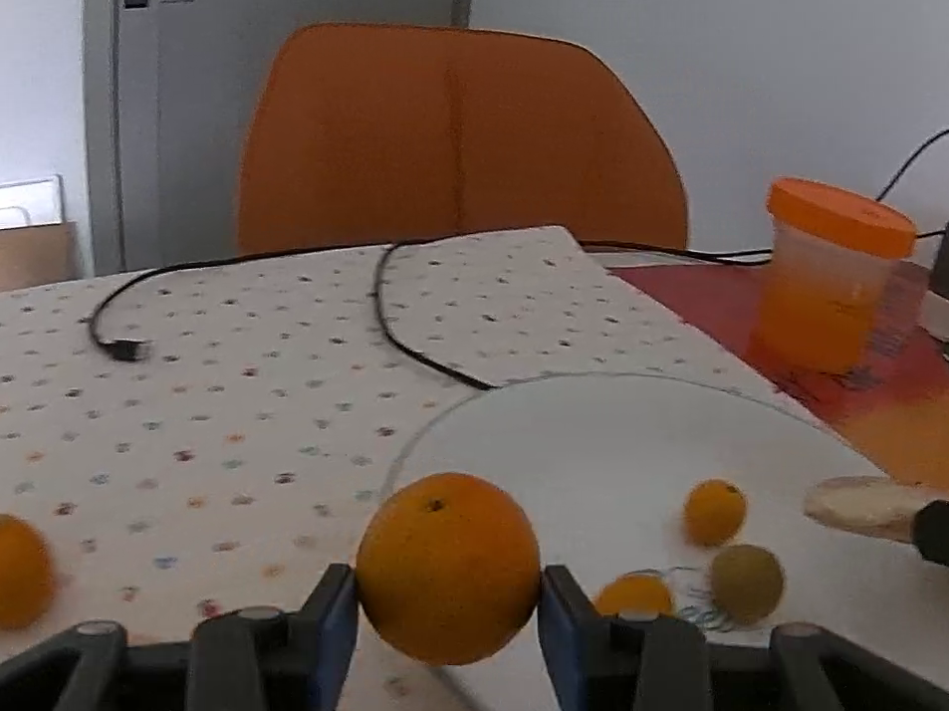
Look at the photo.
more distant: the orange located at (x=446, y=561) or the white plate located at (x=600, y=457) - the white plate
